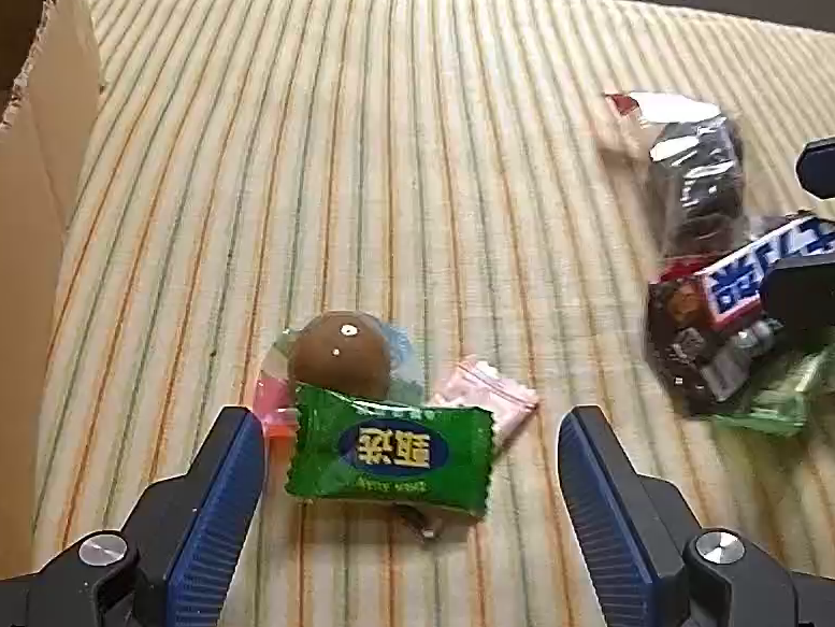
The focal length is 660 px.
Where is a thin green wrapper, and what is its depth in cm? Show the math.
Pixel: (356, 450)
Opposite edges: (295, 440), (492, 460)
Size in pixels = √((492 - 295)² + (460 - 440)²) = 198 px
Real size ≈ 4.5 cm
Distance from the camera = focal length × real size / size in pixels = 660 × 4.5 / 198 = 15.0 cm
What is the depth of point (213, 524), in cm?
8.6
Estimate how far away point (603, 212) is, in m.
0.212
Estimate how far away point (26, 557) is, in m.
0.117
